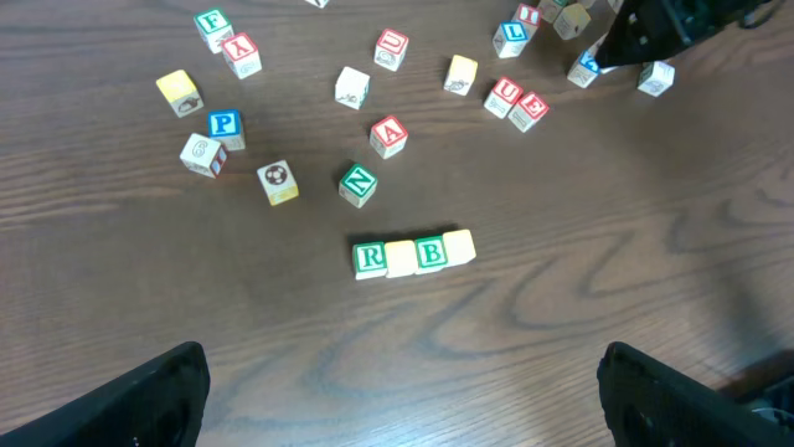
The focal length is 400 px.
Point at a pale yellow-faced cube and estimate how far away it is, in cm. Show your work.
Position in the image: (401, 250)
Edge pixels: (401, 241), (402, 276)
Span in pixels = √((402 - 401)² + (276 - 241)²) = 35 px
Real span ≈ 3.4 cm
Distance from the camera = focal length · real span / span in pixels = 400 · 3.4 / 35 = 38.9 cm
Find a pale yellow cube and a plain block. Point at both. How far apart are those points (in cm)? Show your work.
Pale yellow cube: pixel (459, 242), depth ≈ 41.0 cm
Plain block: pixel (277, 179), depth ≈ 40.0 cm
Difference across the image ≈ 19.3 cm
Depth difference = 41.0 - 40.0 = 1.0 cm
Distance = √(difference across the image² + depth difference²) = √(19.3² + 1.0²) = 19.3 cm
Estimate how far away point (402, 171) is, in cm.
45.8
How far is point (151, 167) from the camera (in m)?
0.41
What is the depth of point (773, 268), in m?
0.50
